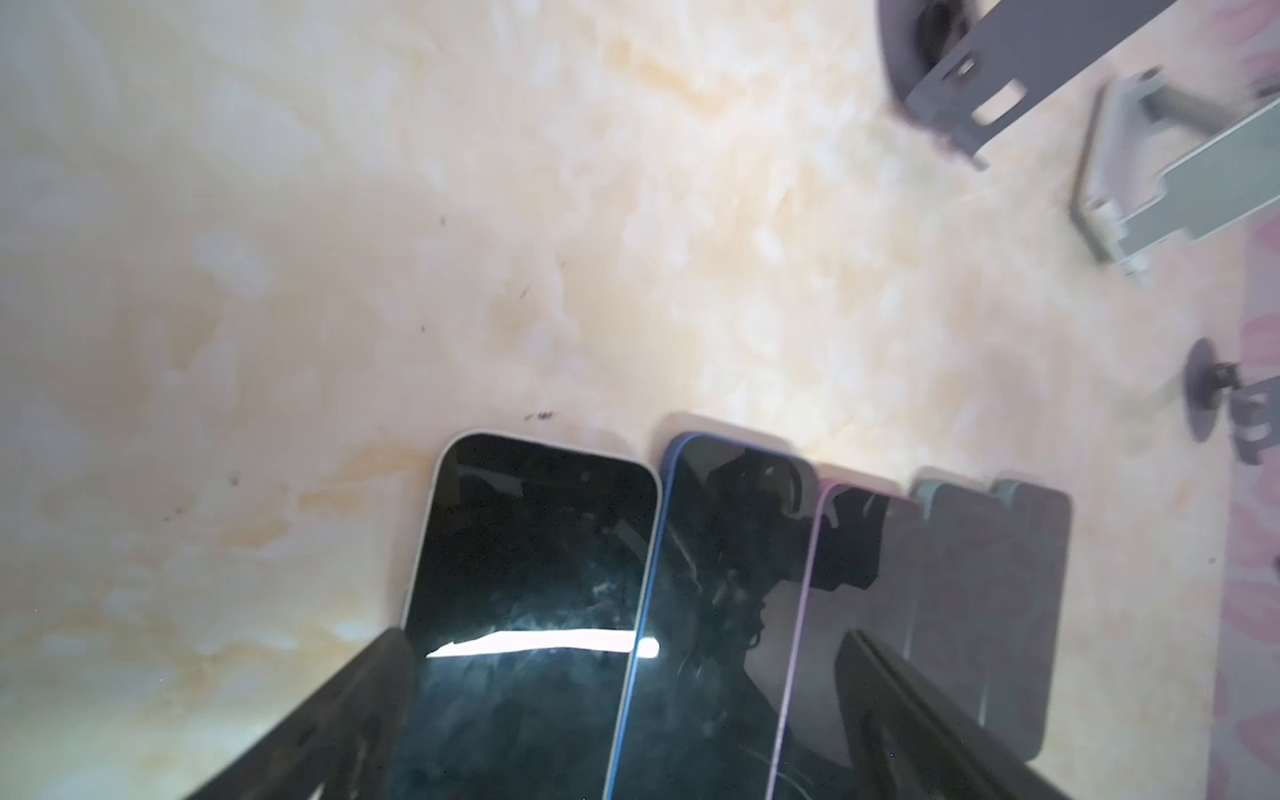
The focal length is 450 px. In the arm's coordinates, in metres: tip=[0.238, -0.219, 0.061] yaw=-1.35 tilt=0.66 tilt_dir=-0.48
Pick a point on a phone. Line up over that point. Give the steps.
Phone: pixel (527, 590)
Going straight down, the gripper lands at: (548, 582)
Offset right in the image: about -0.007 m
Offset up in the image: about -0.002 m
Image right, in the arm's axes = (cos(yaw), sin(yaw)) = (cos(-1.35), sin(-1.35)) = (0.219, -0.976)
Image up, in the arm's axes = (-sin(yaw), cos(yaw)) = (0.976, 0.219)
Move = offset right * image right + offset up * image up = -0.007 * (0.219, -0.976) + (-0.002) * (0.976, 0.219) = (-0.003, 0.006) m
New position = tip + move = (0.238, -0.219) + (-0.003, 0.006) = (0.235, -0.213) m
Length of the move = sqrt((-0.003)^2 + 0.006^2) = 0.007 m
Lined up before the move (within 0.02 m)? 0.007 < 0.02, so yes
